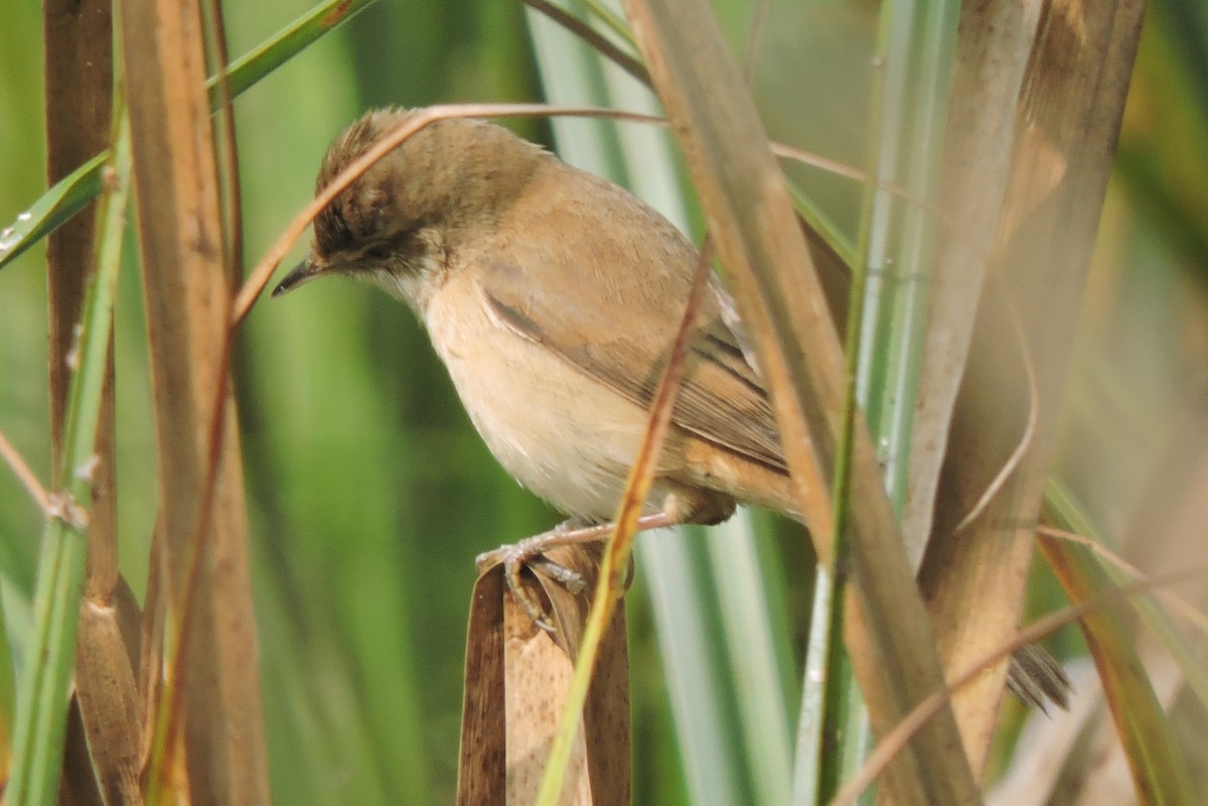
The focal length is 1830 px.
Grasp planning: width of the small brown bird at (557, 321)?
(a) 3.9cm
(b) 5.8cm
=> (a)
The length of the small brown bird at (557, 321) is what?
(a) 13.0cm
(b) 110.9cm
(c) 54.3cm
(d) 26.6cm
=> (a)
